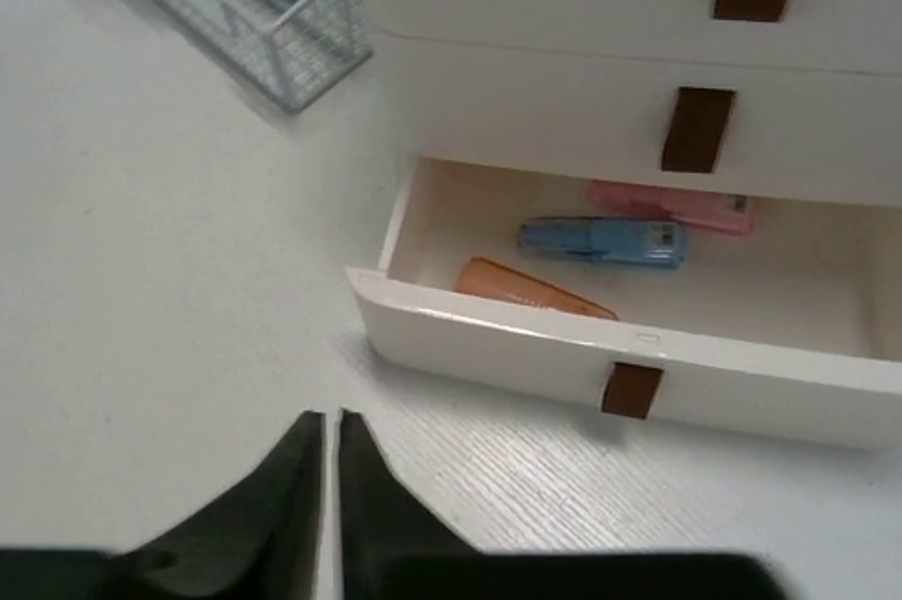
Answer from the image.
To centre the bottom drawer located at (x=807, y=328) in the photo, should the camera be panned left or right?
right
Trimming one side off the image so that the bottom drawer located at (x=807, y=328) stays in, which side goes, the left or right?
left
